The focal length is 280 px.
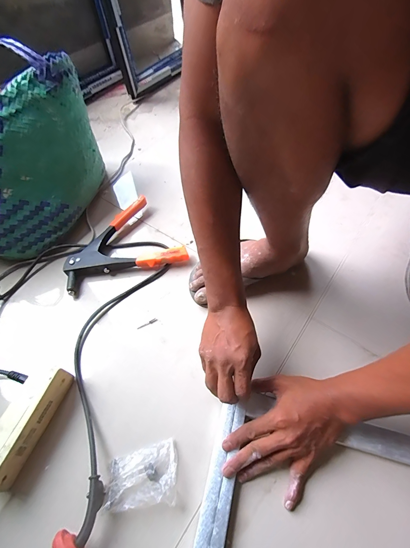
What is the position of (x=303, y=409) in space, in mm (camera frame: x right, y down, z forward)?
(128, 174, 363)

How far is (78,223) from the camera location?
636 millimetres

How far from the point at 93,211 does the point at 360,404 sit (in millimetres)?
638

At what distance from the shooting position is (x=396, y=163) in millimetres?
400

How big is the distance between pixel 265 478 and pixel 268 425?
0.256ft

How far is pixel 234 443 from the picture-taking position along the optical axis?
37.8 cm

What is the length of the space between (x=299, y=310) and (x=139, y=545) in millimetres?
408

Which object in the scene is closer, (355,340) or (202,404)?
(202,404)

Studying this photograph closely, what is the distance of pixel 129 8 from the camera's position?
3.530 ft

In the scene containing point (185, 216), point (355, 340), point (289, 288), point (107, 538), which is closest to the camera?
point (107, 538)

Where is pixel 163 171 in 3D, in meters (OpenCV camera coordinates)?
(-0.111, -0.276, 0.759)

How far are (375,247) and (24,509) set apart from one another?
0.736 meters

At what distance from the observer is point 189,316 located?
514 mm

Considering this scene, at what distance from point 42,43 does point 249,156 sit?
0.999m

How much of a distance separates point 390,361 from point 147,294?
15.53 inches

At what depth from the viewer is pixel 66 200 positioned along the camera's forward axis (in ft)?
1.955

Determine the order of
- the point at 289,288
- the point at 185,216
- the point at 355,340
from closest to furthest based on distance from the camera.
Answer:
the point at 355,340 → the point at 289,288 → the point at 185,216

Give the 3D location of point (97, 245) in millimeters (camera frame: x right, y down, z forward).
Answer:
(-223, -60, 583)

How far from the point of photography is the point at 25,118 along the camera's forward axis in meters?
0.518

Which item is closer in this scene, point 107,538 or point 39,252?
point 107,538

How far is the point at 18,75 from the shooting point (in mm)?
570

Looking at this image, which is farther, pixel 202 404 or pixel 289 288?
pixel 289 288

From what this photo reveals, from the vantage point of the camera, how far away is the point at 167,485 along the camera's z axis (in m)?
0.363
